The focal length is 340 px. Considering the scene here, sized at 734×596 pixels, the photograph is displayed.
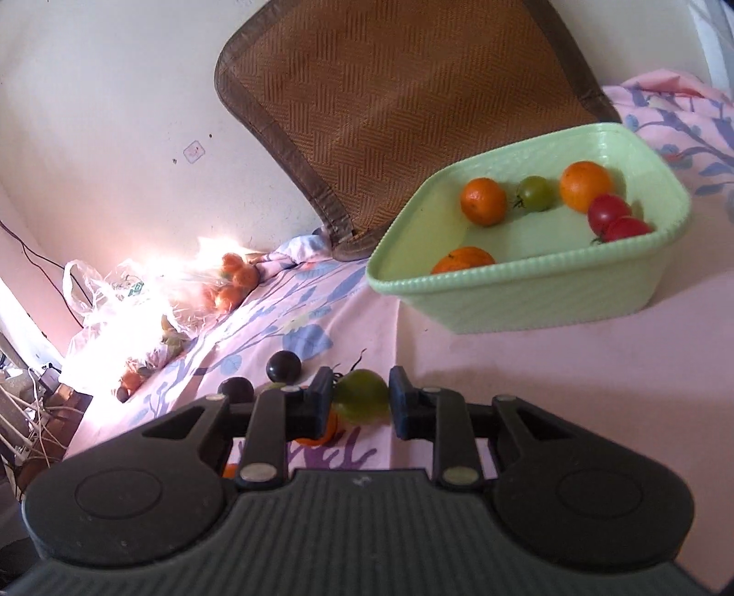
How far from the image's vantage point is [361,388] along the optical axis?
0.135 metres

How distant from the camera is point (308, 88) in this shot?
0.336m

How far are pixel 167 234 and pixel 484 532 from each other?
587 millimetres

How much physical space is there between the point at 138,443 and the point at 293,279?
35.8 cm

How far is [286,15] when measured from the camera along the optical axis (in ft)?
0.919

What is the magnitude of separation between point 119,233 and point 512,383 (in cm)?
65.1

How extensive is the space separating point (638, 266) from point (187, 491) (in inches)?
6.14

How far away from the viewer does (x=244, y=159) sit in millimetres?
413

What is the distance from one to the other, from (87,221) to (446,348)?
2.247ft

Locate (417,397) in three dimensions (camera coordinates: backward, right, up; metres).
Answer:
(-0.099, 0.018, -0.031)

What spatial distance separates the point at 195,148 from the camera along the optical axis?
40.8cm

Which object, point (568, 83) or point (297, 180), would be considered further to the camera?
point (297, 180)

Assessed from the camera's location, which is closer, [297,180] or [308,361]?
[308,361]

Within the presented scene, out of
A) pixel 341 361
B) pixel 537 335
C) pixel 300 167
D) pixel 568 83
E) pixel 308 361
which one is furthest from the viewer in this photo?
pixel 300 167

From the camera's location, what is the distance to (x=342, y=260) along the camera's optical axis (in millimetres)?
381

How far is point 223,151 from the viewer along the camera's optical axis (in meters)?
0.408

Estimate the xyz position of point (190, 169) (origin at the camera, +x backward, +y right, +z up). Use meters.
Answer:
(-0.429, -0.242, 0.179)

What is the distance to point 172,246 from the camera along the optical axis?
0.515 meters

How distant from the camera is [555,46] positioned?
0.247 m

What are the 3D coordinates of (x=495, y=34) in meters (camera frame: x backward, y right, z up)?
(-0.258, 0.142, 0.269)

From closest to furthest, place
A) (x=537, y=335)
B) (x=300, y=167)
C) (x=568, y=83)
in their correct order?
(x=537, y=335), (x=568, y=83), (x=300, y=167)

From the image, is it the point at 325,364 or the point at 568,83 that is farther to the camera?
the point at 568,83

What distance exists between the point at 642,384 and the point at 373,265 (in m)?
0.149
